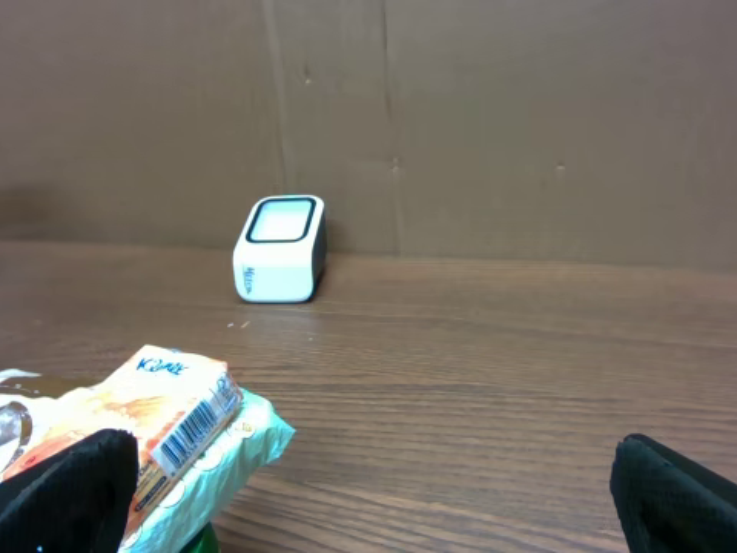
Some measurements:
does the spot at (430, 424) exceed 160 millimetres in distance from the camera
Yes
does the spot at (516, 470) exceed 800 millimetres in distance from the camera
No
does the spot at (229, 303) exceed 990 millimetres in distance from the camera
No
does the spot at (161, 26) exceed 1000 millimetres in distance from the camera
No
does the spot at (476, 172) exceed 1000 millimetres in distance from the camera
No
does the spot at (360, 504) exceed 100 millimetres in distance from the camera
Yes
